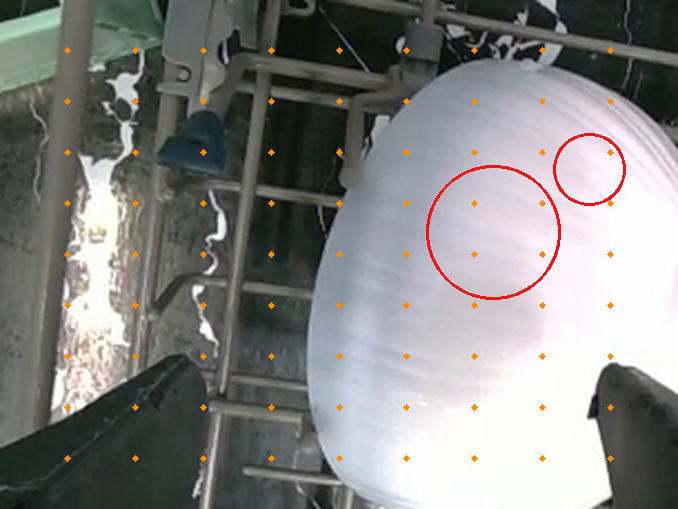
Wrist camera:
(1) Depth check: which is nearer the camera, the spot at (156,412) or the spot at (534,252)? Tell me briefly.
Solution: The spot at (156,412) is closer.
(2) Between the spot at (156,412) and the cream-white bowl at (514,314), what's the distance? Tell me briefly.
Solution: I'd say 77 mm.
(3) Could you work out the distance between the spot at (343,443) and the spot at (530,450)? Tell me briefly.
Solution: approx 40 mm
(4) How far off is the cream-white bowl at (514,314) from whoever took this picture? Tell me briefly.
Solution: It's roughly 170 mm from the lens.
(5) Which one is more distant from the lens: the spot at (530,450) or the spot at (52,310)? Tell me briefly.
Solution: It would be the spot at (530,450).
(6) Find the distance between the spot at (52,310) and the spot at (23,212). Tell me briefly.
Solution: 164 mm
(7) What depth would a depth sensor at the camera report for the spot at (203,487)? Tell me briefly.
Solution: 310 mm, roughly.
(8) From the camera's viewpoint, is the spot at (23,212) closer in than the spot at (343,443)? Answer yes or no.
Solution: No
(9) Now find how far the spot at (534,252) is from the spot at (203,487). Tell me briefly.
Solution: approx 184 mm
